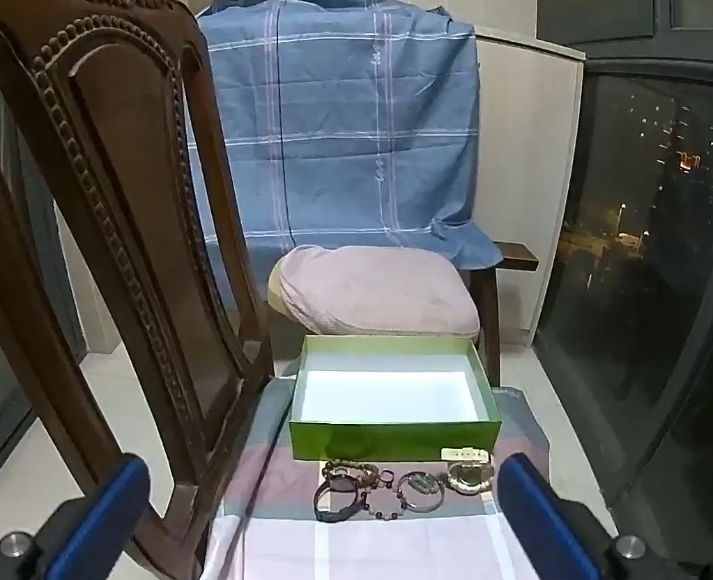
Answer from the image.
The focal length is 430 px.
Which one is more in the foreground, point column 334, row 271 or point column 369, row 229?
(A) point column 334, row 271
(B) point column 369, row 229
(A)
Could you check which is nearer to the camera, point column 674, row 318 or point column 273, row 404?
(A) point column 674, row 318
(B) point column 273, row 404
(B)
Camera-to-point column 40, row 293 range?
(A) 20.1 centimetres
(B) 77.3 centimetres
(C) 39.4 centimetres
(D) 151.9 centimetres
(A)
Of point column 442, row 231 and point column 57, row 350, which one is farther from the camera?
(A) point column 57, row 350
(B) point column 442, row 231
(B)
